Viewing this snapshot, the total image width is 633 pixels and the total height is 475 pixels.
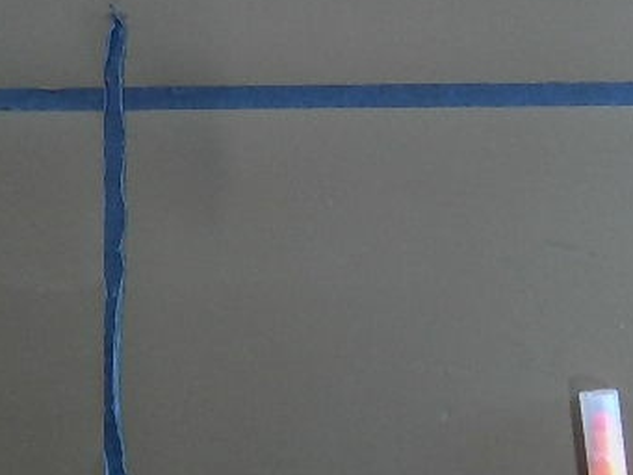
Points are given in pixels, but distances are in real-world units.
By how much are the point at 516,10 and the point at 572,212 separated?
0.291 ft

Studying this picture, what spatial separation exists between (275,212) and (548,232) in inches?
4.57

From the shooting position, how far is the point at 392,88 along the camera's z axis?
366mm

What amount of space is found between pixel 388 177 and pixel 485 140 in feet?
0.144

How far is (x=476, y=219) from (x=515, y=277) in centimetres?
2.9

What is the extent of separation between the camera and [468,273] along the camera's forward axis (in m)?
0.362

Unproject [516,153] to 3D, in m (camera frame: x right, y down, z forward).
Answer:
(0.085, -0.036, 0.360)

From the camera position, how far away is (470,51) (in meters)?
0.363

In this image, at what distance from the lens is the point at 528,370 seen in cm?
35.9

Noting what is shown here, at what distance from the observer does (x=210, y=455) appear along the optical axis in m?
0.372

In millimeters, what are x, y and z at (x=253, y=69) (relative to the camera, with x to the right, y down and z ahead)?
(-27, -72, 372)

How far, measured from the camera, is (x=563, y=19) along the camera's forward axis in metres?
0.359

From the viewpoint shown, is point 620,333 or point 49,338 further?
point 49,338

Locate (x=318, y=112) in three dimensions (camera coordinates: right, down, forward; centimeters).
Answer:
(0.1, -5.3, 36.9)

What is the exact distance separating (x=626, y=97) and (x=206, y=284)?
7.67 inches

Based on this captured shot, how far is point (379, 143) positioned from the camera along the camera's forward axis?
366mm

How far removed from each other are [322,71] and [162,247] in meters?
0.102

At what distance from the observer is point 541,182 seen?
35.9 cm

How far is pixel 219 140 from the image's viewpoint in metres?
0.373

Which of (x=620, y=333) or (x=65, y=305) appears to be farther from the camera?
(x=65, y=305)
